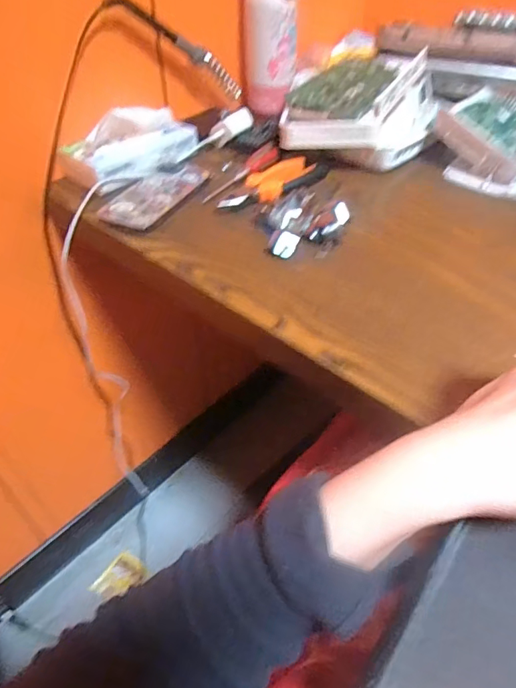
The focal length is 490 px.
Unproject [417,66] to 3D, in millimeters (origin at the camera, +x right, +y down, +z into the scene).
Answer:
(191, -333, 591)

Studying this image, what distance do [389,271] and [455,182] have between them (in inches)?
7.62

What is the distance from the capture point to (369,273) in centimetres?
47.0

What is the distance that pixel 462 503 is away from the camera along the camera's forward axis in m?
0.209

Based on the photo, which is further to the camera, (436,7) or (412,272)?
(436,7)

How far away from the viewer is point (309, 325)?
41.9 cm

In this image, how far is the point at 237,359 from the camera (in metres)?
1.142

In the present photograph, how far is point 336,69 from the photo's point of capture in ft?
2.039

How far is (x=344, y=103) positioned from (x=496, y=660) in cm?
54.3

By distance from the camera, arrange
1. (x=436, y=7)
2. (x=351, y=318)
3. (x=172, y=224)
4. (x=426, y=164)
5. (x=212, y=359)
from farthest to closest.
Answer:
(x=212, y=359) > (x=436, y=7) > (x=426, y=164) > (x=172, y=224) > (x=351, y=318)

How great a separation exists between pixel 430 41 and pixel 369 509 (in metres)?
0.686

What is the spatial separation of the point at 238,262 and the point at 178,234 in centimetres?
7.7

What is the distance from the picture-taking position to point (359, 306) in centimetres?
43.9

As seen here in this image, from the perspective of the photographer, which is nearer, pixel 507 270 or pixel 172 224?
pixel 507 270

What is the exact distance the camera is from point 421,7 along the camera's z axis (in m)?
0.818

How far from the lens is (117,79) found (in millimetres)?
587

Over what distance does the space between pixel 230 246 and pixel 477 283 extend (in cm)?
23.9

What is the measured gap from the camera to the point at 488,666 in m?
0.210

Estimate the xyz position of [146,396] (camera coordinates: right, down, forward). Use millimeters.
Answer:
(-212, 99, 930)

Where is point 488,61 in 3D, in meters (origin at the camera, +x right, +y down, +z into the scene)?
(0.301, -0.369, 0.644)

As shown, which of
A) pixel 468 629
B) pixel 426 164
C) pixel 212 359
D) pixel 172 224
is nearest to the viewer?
pixel 468 629

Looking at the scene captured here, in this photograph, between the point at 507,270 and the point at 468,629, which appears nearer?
the point at 468,629

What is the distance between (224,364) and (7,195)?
1.879ft
